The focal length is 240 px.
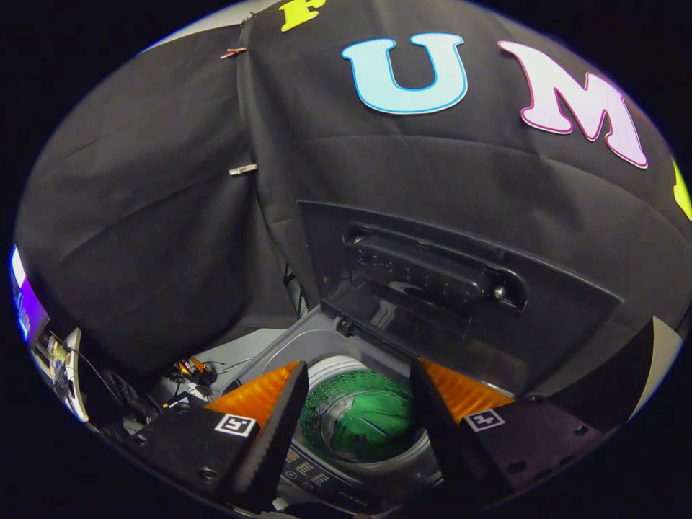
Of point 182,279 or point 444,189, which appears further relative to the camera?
point 182,279

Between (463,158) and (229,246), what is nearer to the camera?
(463,158)

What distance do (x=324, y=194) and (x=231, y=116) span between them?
53.9cm

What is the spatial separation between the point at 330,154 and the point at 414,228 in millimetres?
549

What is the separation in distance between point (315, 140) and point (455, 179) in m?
0.435

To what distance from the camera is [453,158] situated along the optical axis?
17.90 inches

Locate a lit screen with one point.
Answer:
(28, 307)

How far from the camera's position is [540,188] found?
14.15 inches

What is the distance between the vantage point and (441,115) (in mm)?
404

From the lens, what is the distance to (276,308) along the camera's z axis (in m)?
1.153

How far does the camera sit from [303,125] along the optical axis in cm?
62.3

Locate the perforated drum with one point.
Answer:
(353, 381)

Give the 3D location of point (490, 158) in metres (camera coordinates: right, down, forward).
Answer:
(0.309, -0.259, 0.399)

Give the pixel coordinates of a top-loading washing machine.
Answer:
(324, 344)

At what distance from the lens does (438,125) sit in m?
0.424

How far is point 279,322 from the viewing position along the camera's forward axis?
113.2 centimetres

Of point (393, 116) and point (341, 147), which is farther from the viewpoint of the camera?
point (341, 147)

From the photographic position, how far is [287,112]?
61.7cm

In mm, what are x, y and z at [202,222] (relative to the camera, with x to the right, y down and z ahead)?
(-548, -167, 772)

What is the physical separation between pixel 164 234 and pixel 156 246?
5.9cm
